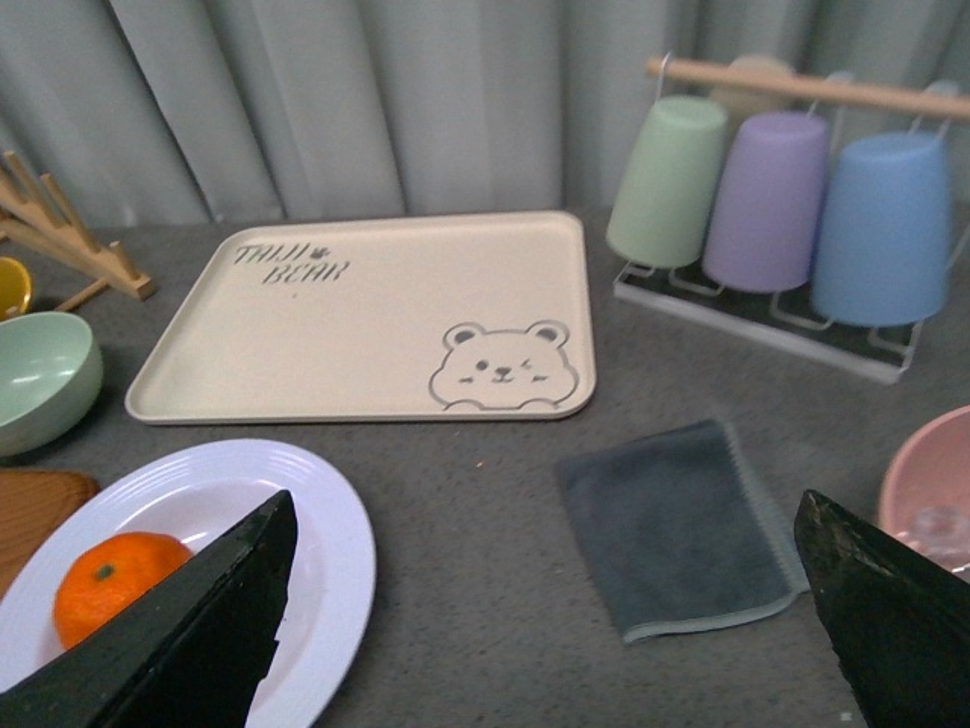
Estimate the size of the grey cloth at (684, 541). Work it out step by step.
Actual span: about 12.4 cm
Opposite edges: (654, 435), (710, 629)
Apparent span = sqrt((710 - 654)^2 + (629 - 435)^2) = 202 px
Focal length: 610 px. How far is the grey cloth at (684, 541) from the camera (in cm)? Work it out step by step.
Depth = focal length * actual span / apparent span = 610 * 12.4 / 202 = 37.4 cm
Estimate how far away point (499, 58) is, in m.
0.541
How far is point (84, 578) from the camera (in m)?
0.320
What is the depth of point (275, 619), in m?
0.091
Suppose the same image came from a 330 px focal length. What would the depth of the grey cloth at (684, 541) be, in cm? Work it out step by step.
Depth = focal length * actual span / apparent span = 330 * 12.4 / 202 = 20.3 cm
